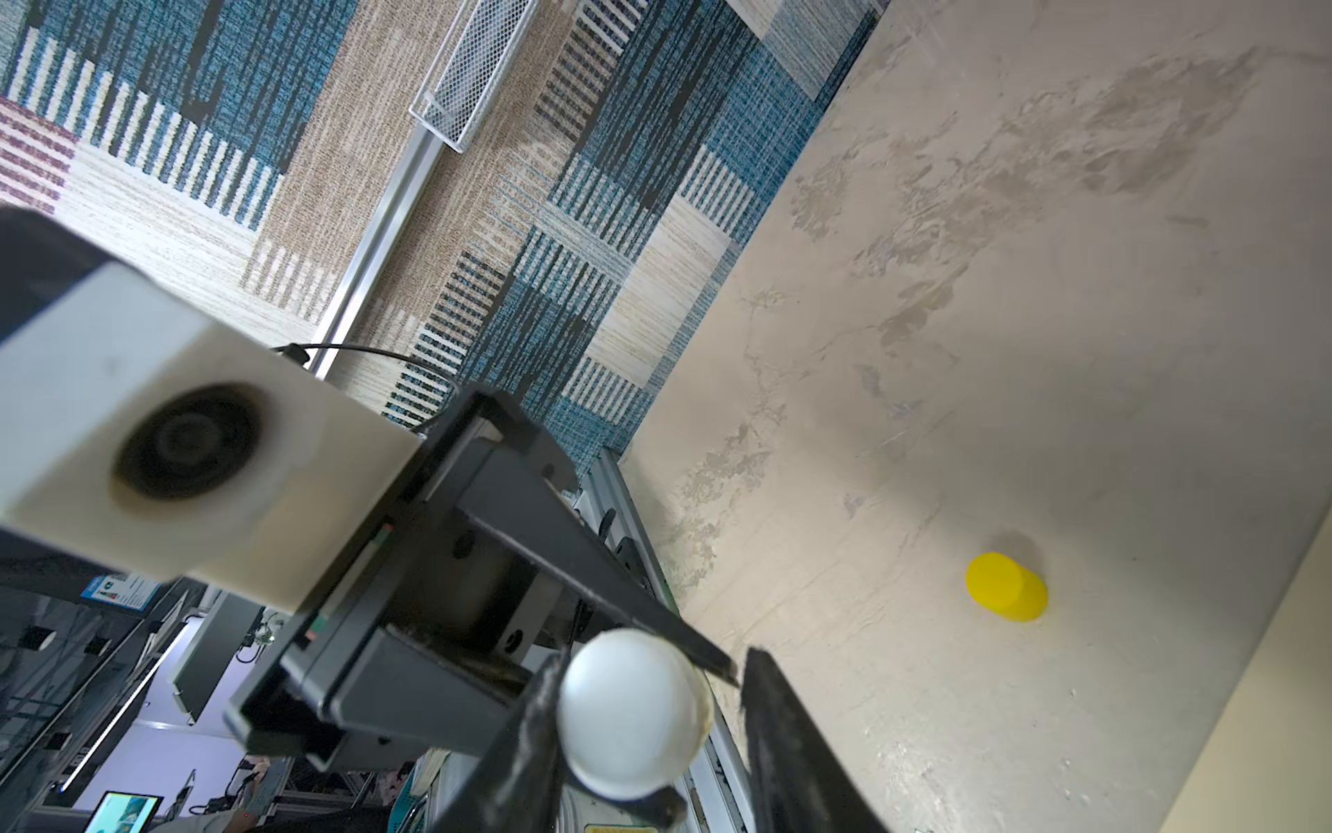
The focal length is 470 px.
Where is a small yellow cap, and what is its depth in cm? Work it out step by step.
Location: (1006, 588)
Opposite edges: (992, 611), (1021, 565)
Size in the image = √((1021 − 992)² + (611 − 565)²) = 54 px
Physical size ≈ 2.4 cm
Depth = focal length × physical size / size in the image = 470 × 2.4 / 54 = 20.9 cm
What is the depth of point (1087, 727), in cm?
19.4
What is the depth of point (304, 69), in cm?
50.3
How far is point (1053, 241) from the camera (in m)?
0.29
